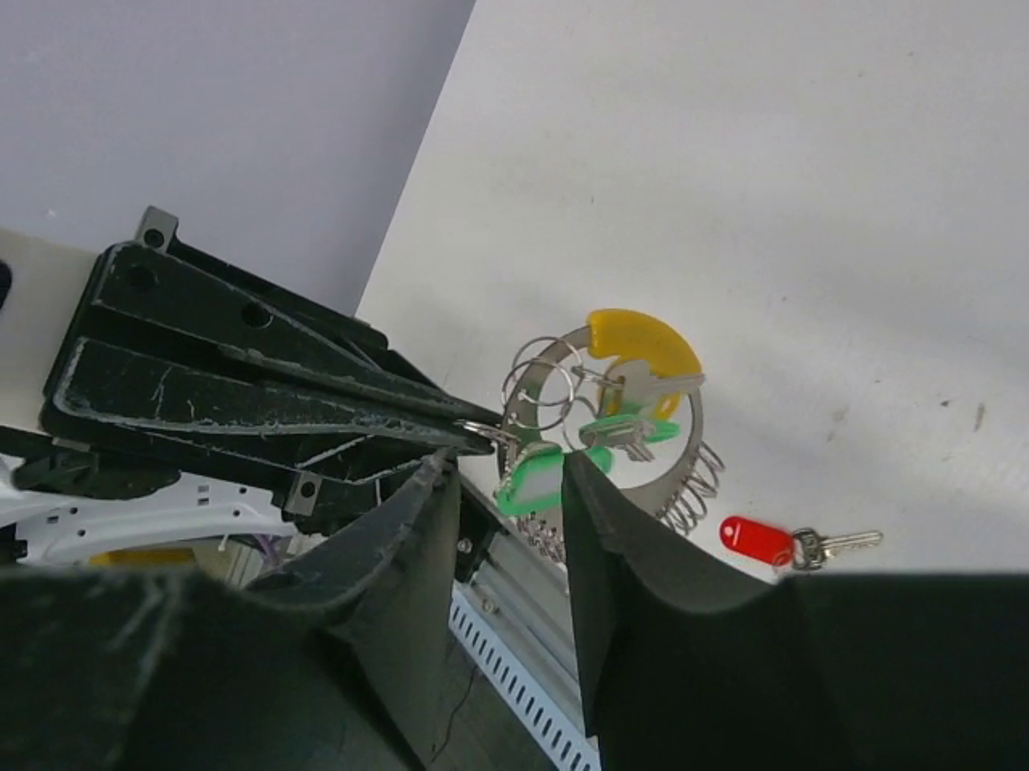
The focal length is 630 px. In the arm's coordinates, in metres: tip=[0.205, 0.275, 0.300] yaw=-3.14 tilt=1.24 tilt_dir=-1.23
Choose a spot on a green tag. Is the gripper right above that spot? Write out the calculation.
Green tag: pixel (539, 479)
Going straight down, the gripper lands at: (868, 499)
Error right in the picture ≈ -0.025 m
Error up in the picture ≈ 0.000 m
Picture right, in the arm's axes = (cos(yaw), sin(yaw)) = (cos(-3.14), sin(-3.14)) = (-1.000, -0.002)
Picture up, in the arm's axes = (-sin(yaw), cos(yaw)) = (0.002, -1.000)
Move = error right × picture right + error up × picture up = -0.025 × (-1.000, -0.002) + 0.000 × (0.002, -1.000) = (0.025, 0.000) m
Target = tip + move = (0.205, 0.275) + (0.025, 0.000) = (0.230, 0.275) m
Distance to move = √(0.025² + 0.000²) = 0.025 m
Lined up (within 0.02 m)? 0.025 ≥ 0.02, so no
